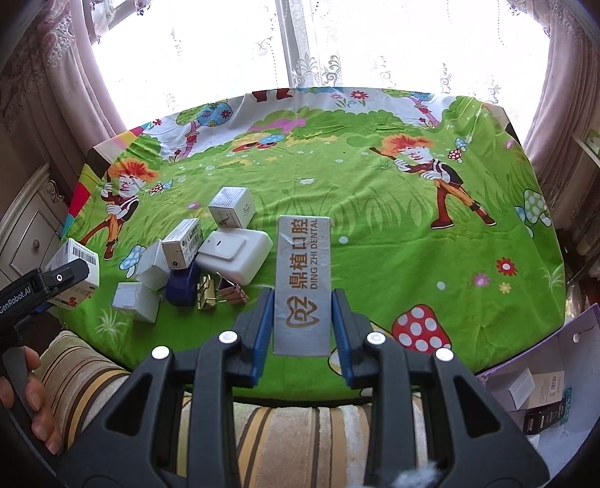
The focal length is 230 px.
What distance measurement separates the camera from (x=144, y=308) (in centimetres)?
19.7

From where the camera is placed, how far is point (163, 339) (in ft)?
0.645

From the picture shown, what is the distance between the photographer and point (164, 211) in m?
0.338

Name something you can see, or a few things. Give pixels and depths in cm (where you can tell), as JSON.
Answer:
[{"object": "purple-edged box", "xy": [543, 375]}, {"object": "slim dental box", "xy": [303, 282], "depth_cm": 11.7}]

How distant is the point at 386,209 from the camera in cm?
28.2

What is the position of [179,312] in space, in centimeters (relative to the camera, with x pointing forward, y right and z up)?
(21.8, -13.7, -8.7)

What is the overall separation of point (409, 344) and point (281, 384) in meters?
0.117

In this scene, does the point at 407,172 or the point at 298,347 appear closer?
the point at 298,347

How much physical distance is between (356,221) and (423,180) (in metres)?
0.142

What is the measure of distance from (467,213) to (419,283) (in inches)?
5.67

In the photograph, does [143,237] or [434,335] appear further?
[143,237]

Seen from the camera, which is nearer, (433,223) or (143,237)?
(433,223)

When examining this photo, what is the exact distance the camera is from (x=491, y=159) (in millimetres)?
281

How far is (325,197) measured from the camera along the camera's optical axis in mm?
308

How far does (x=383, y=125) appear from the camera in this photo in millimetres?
444

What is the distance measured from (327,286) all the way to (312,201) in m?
0.203

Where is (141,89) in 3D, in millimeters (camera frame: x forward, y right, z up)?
(521, -549, 487)

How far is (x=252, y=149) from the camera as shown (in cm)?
43.7
